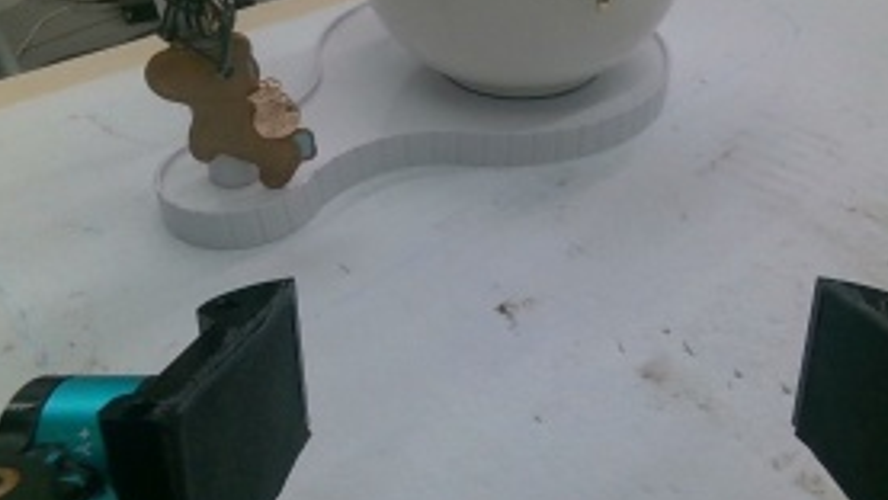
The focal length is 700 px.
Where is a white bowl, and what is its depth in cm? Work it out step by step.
Pixel: (520, 36)
Endpoints: (379, 12), (661, 12)
Size in pixels = 661 - 379 = 282 px
Physical size ≈ 11.0 cm
Distance = focal length × physical size / size in pixels = 700 × 11.0 / 282 = 27.3 cm
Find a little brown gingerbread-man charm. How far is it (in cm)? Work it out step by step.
Pixel: (248, 129)
Endpoints: (184, 46), (283, 185)
Size in pixels = √((283 - 184)² + (185 - 46)²) = 171 px
Physical size ≈ 5.4 cm
Distance = focal length × physical size / size in pixels = 700 × 5.4 / 171 = 22.1 cm
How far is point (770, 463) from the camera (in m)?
0.186
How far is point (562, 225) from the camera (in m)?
0.262
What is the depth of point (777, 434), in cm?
19.2
